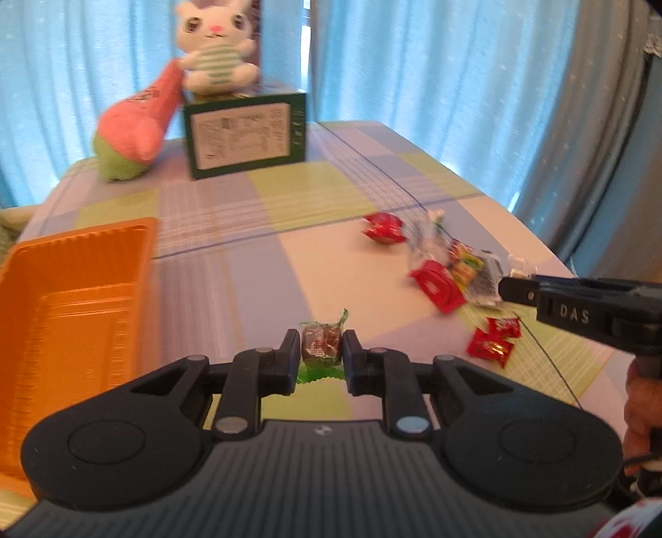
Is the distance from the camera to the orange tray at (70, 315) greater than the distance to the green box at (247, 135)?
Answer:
no
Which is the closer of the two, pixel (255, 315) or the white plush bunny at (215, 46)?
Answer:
Closer: pixel (255, 315)
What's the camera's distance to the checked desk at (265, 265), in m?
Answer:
About 0.338 metres.
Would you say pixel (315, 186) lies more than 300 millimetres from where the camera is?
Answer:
yes
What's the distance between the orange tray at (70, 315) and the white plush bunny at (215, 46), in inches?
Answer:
Close to 16.6 inches.
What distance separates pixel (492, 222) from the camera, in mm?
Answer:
It's roughly 440 millimetres from the lens.
